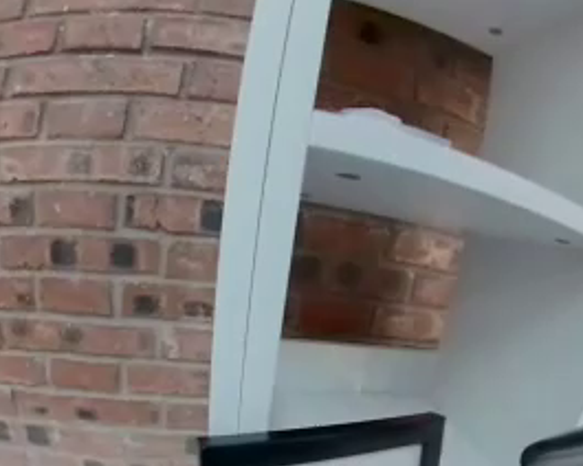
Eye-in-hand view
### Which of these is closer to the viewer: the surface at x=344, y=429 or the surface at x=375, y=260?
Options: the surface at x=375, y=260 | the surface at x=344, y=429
the surface at x=344, y=429

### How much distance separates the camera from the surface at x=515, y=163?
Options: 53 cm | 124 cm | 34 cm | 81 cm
34 cm

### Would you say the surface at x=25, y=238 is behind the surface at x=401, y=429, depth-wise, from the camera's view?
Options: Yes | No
Yes

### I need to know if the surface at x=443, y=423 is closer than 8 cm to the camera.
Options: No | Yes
No

